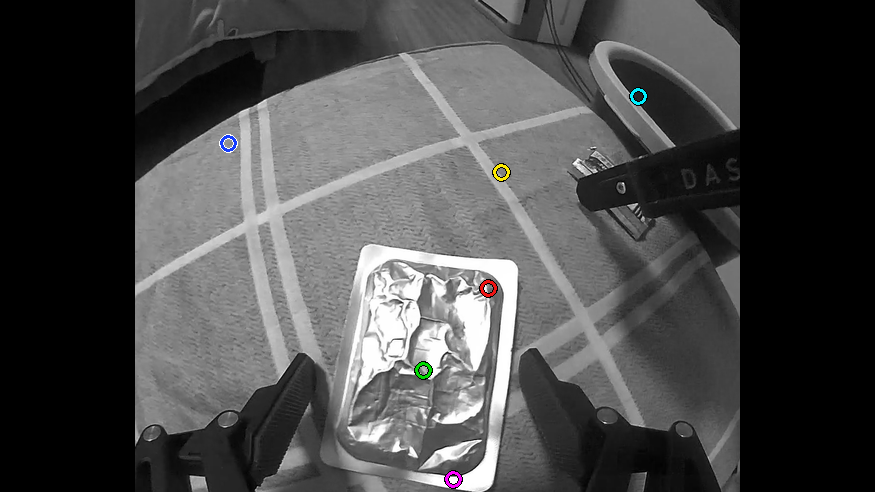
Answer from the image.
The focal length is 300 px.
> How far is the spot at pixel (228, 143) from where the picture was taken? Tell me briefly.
Looks like 16.3cm.
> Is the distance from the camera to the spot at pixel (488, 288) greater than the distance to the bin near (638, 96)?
no
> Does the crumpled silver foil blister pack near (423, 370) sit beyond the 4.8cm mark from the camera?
yes
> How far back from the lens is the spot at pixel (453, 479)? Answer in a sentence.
The camera is 9.2cm from the spot at pixel (453, 479).
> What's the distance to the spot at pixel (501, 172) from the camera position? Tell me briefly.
16.0cm from the camera.
